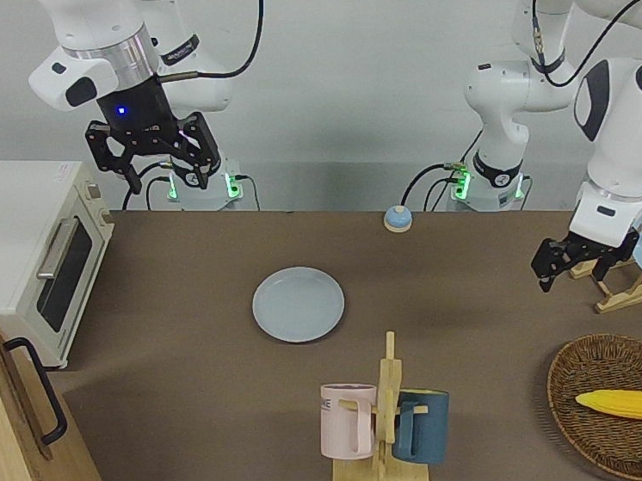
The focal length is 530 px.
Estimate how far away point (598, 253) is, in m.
0.775
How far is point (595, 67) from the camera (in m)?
0.661
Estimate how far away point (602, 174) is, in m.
0.647
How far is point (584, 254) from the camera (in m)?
0.755
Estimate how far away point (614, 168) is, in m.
0.631
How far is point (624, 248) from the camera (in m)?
0.787
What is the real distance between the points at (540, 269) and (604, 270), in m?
0.121
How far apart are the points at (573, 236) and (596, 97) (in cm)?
18.5
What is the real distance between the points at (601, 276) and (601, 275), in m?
0.002
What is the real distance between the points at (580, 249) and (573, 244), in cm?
1.8
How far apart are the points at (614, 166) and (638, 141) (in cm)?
4.4
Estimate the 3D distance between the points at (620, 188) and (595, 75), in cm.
14.6
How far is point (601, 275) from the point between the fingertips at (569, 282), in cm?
4.8
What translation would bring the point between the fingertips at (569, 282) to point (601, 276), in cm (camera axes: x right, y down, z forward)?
4.7, -0.9, -1.1
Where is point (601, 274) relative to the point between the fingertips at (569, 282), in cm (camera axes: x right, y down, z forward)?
4.5, -1.3, -1.5
